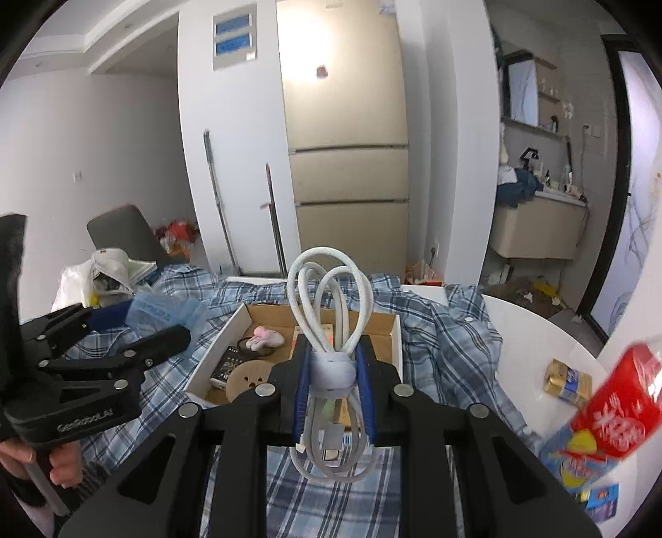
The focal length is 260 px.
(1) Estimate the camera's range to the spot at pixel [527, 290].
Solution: 1.56m
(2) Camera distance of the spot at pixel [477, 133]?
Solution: 0.92m
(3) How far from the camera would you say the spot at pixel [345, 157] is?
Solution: 1.01m
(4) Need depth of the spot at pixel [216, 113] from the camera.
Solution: 1.34m
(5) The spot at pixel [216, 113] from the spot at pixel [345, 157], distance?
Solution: 1.08m
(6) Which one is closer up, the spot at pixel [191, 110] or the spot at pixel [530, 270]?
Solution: The spot at pixel [191, 110]
